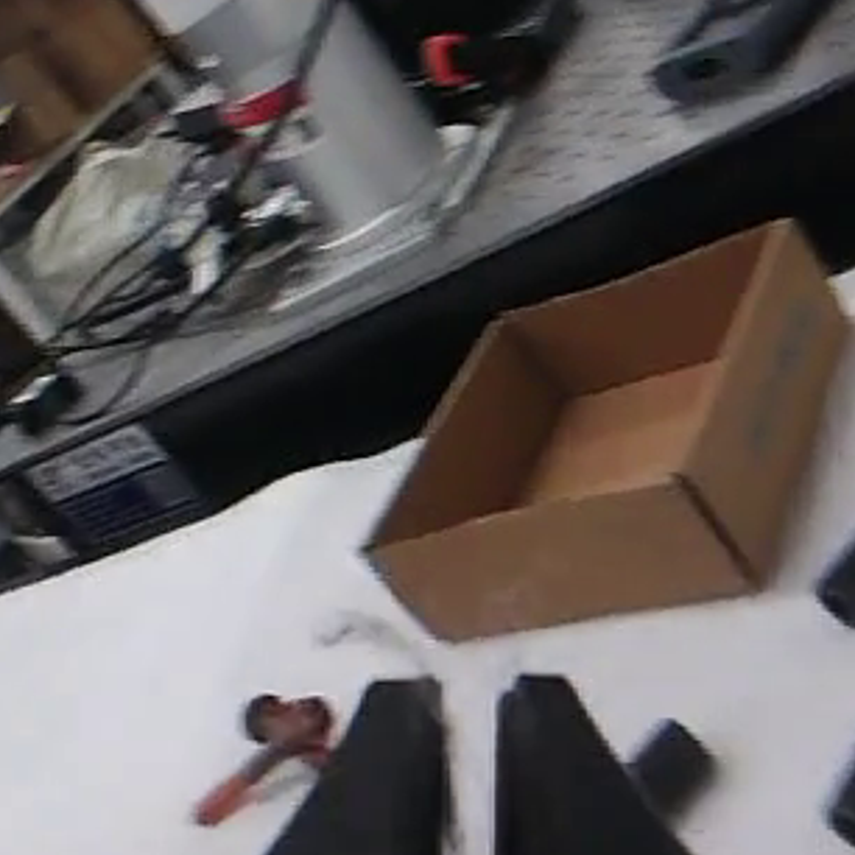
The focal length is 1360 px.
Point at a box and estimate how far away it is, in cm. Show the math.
Pixel: (618, 459)
Endpoints: (371, 545), (834, 381)
Size in the image = √((834 - 371)² + (545 - 381)²) = 491 px
Real size ≈ 18.3 cm
Distance from the camera = focal length · real size / size in the image = 1360 · 18.3 / 491 = 50.7 cm
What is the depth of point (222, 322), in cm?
86.6
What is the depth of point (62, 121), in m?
3.732
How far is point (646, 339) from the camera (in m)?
0.577
